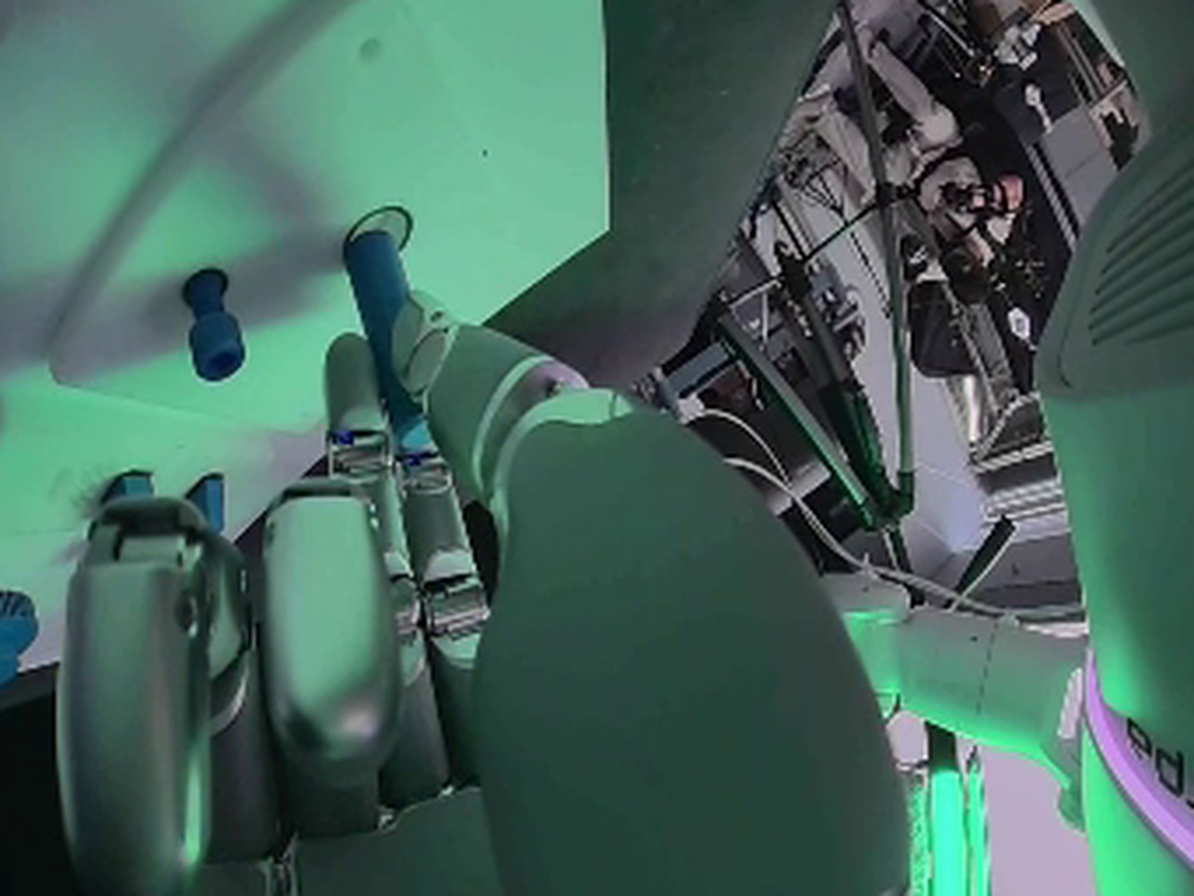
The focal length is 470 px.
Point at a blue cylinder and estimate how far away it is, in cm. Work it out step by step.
Position in the image: (218, 348)
Opposite edges: (201, 271), (223, 381)
Size in pixels = √((223 - 201)² + (381 - 271)²) = 112 px
True size ≈ 2.4 cm
Depth = focal length × true size / size in pixels = 470 × 2.4 / 112 = 10.1 cm
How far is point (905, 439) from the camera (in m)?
0.529
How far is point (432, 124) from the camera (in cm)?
11.0
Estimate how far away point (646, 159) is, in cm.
18.8
